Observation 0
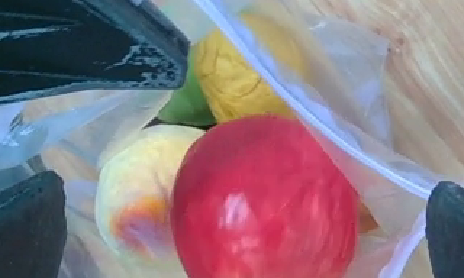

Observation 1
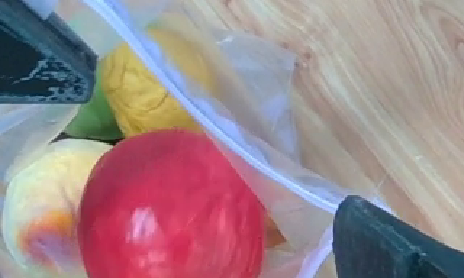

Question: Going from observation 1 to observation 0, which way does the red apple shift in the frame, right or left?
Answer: Right.

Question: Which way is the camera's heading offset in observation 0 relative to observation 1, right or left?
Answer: Left.

